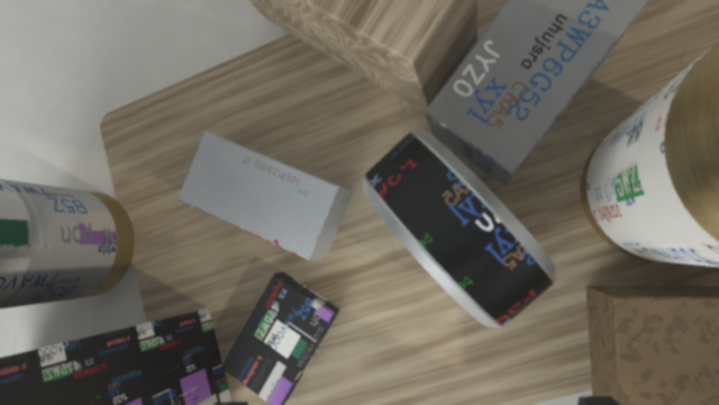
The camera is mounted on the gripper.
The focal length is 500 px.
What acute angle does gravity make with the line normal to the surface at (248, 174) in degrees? ~0°
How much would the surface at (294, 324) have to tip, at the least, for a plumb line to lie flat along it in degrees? ~90°
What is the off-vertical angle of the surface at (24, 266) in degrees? ~0°
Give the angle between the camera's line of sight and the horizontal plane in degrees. ~76°
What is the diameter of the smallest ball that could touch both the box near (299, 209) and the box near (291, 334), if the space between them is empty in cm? ~1.6 cm
